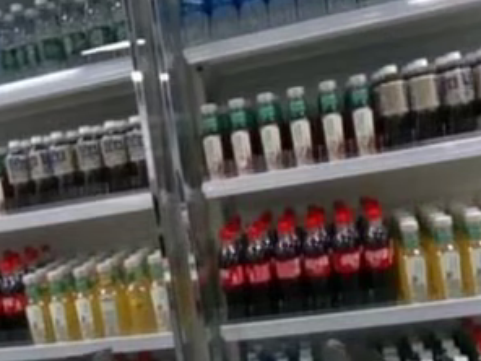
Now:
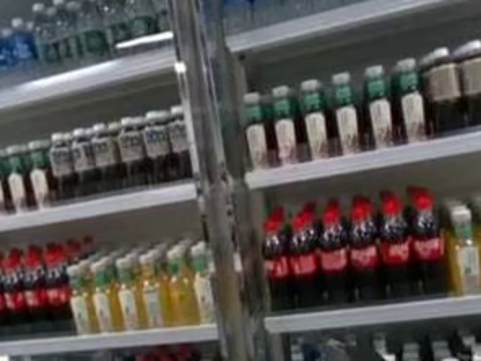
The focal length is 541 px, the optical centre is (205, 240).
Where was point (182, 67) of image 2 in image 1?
[139, 77]
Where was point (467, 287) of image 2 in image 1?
[414, 295]
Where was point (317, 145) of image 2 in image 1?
[272, 156]
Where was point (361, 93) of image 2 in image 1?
[315, 106]
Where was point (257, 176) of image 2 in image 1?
[214, 186]
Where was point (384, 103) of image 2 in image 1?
[336, 116]
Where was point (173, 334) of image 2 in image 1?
[129, 342]
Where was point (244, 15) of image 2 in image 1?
[202, 28]
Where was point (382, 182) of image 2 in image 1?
[335, 193]
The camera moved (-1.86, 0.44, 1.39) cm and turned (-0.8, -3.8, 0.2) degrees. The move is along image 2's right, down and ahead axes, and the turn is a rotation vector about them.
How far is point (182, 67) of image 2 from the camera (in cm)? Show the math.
Match in image 1: (139, 77)
Lens distortion: small
Without the rotation = (139, 77) rotated by (0.8, 3.8, -0.2) degrees = (174, 70)
Parallax in x = 174 - 182 = -8 px, too small to triangulate
Estimated depth ≈ 121.9 cm
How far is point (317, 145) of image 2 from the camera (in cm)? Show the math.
Match in image 1: (272, 156)
Lens distortion: small
Without the rotation = (272, 156) rotated by (0.8, 3.8, -0.2) degrees = (309, 147)
Parallax in x = 309 - 317 = -8 px, too small to triangulate
Estimated depth ≈ 128.9 cm
